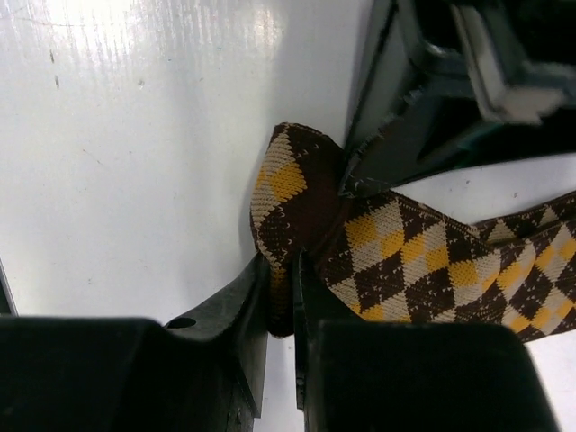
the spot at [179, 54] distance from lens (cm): 12.8
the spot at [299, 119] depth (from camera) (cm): 14.6
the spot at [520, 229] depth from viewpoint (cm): 16.8
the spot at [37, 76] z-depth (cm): 11.9
